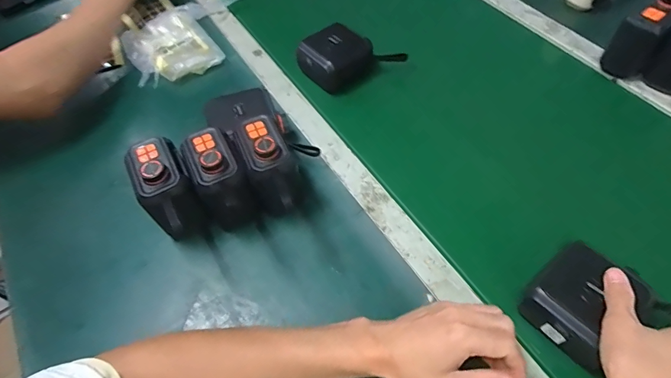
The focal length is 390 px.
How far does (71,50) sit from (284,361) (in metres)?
0.514

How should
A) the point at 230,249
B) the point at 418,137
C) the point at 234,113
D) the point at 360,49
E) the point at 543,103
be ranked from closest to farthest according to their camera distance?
the point at 230,249
the point at 234,113
the point at 360,49
the point at 543,103
the point at 418,137

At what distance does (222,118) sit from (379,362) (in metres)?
0.347

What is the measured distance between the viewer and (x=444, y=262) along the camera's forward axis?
0.437 metres

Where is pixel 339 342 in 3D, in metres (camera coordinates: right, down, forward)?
(0.004, 0.138, 0.351)

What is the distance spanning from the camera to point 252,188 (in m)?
0.419

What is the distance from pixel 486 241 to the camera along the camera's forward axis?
79.4cm

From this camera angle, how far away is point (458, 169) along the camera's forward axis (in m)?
0.813

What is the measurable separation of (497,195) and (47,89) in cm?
76.8

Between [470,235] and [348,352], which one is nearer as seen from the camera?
[348,352]

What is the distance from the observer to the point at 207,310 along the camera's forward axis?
435 mm

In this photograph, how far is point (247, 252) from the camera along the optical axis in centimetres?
45.7

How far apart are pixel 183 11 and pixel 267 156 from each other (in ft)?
1.407

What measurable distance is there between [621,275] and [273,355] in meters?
0.317

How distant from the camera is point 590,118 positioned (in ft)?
2.307

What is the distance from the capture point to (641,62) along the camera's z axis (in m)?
0.537

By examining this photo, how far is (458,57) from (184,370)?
0.764 metres

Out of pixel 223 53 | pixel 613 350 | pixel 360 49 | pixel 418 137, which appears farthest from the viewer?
pixel 418 137

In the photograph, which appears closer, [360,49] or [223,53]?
[360,49]

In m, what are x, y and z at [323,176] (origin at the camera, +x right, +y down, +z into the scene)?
(-0.016, -0.016, 0.509)

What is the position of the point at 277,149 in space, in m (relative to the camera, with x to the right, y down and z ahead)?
(-0.062, -0.043, 0.420)

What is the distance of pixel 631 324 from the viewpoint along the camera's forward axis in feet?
1.027

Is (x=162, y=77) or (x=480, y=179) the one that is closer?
(x=162, y=77)
